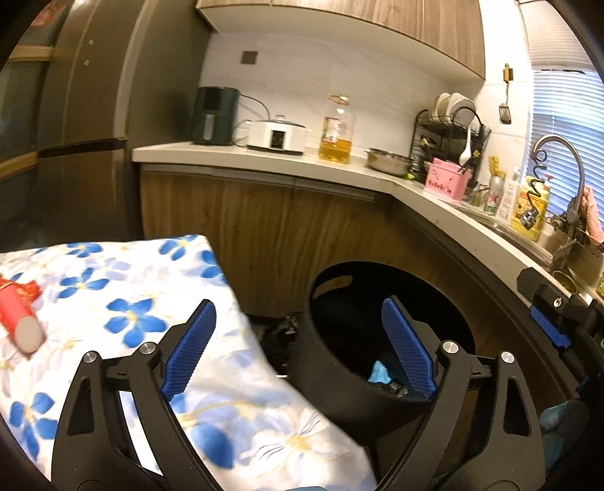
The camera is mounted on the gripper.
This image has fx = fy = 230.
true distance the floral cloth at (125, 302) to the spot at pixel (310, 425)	289 millimetres
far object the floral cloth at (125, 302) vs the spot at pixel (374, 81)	the spot at pixel (374, 81)
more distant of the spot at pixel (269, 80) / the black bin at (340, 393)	the spot at pixel (269, 80)
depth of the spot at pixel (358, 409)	161 millimetres
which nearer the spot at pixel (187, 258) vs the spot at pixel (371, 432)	the spot at pixel (371, 432)
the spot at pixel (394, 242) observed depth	741 millimetres
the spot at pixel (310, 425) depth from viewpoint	175 millimetres
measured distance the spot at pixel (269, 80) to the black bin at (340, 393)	1387 millimetres
